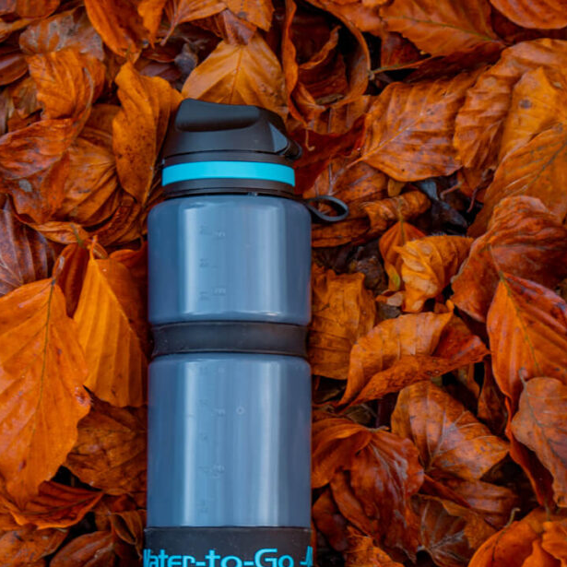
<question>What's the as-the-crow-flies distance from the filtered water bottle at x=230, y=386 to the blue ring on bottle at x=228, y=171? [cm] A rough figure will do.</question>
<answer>The Euclidean distance from the filtered water bottle at x=230, y=386 to the blue ring on bottle at x=228, y=171 measures 10 cm.</answer>
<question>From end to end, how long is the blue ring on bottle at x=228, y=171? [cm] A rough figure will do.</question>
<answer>At its longest, the blue ring on bottle at x=228, y=171 measures roughly 6 cm.</answer>
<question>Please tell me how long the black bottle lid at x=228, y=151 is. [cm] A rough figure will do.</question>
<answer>Measured along its longest side, the black bottle lid at x=228, y=151 is about 6 cm.</answer>
